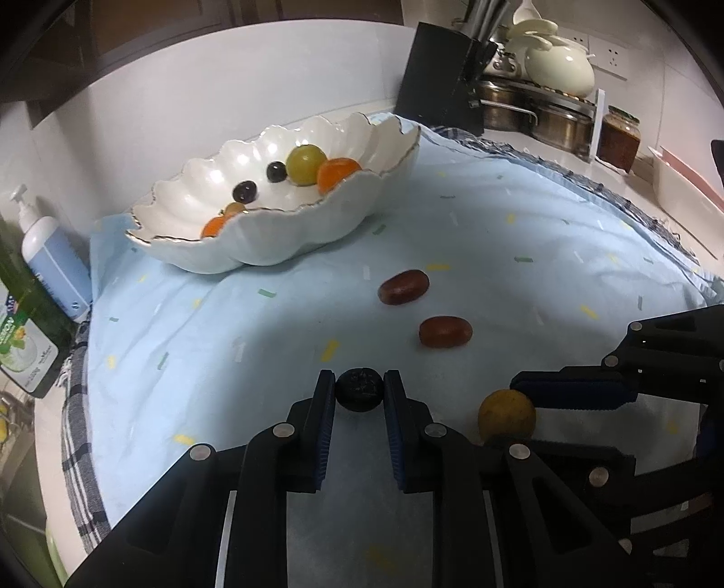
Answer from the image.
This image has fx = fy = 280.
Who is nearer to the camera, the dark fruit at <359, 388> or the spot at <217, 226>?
the dark fruit at <359, 388>
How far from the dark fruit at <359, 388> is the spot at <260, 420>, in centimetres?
5.6 centimetres
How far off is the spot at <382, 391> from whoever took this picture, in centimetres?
12.3 centimetres
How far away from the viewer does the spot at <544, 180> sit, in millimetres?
270 millimetres
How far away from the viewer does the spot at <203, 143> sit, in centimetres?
28.6 centimetres
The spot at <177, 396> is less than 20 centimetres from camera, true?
yes
